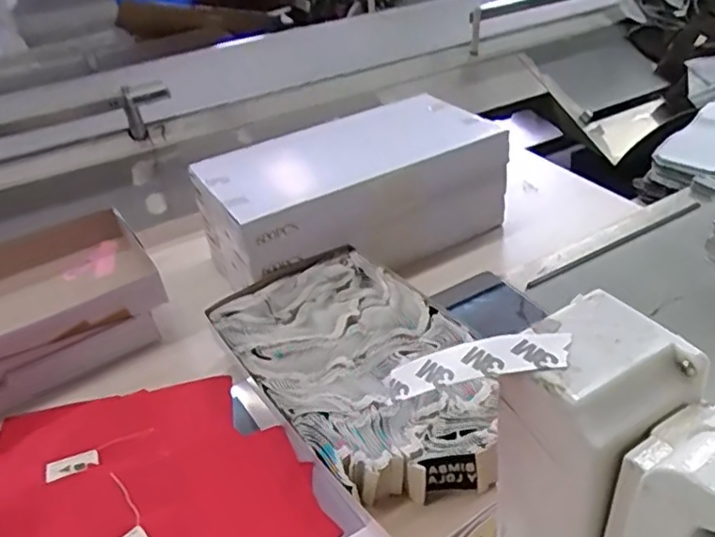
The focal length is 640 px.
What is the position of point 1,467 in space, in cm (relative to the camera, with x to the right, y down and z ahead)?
(-26.7, 15.0, 49.3)

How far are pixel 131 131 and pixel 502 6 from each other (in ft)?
2.716

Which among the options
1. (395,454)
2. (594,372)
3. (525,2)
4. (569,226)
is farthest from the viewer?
(525,2)

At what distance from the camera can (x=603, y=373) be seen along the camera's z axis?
0.597 feet

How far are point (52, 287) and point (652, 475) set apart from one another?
64.2cm

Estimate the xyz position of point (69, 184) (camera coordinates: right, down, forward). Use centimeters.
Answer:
(-49.6, -14.5, 112.5)

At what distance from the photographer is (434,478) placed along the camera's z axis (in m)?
0.429

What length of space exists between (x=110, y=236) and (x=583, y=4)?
1.366m

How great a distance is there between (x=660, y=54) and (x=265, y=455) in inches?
55.73

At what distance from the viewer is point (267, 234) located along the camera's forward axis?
58.8 cm

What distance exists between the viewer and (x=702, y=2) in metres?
1.549

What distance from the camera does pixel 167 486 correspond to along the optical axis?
448mm

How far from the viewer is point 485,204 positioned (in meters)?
0.705

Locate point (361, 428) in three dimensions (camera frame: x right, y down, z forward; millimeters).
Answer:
(3, 113, 451)

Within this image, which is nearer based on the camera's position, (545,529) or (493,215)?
(545,529)

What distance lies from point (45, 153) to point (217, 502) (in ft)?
2.629

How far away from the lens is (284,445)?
1.576 feet

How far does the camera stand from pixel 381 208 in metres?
0.633

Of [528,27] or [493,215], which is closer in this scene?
[493,215]

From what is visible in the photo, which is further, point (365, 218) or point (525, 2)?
point (525, 2)

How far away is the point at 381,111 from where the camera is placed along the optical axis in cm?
73.1

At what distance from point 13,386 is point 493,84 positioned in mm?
1176

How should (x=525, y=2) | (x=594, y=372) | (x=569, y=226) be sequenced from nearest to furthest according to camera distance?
(x=594, y=372)
(x=569, y=226)
(x=525, y=2)
